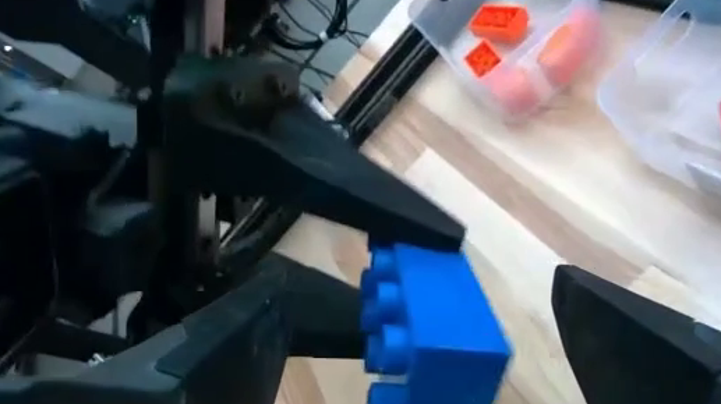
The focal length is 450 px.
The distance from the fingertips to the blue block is 27 mm.
